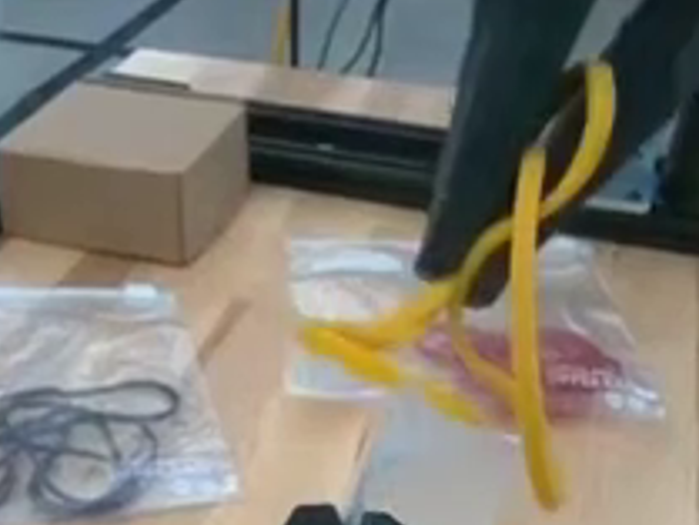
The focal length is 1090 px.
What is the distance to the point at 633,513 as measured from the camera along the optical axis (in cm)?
42.2

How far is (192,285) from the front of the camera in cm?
54.3

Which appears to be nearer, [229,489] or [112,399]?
[229,489]

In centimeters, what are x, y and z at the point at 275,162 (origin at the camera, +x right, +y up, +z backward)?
(-4.5, 5.8, -64.5)

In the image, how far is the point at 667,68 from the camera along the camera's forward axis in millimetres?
155

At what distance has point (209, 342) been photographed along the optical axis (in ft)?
1.648

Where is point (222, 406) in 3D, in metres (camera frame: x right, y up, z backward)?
(-0.055, -0.062, -0.460)

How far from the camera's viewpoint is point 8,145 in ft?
1.828

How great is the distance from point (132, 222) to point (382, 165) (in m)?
0.160

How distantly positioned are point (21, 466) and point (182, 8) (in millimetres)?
3114

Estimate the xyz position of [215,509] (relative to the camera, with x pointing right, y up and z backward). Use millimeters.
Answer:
(-52, -95, -406)

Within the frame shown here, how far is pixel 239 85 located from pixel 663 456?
1.388 feet

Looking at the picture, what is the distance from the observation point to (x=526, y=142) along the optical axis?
0.153 m

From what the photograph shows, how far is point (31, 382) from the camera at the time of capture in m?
0.456

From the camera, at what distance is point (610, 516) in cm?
41.9

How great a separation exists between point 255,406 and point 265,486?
0.165 ft

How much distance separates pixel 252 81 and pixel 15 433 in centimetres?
40.0

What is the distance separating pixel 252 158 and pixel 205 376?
0.199 m

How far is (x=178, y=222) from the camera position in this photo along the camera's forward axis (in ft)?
1.798

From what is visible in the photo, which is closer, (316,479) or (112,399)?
(316,479)
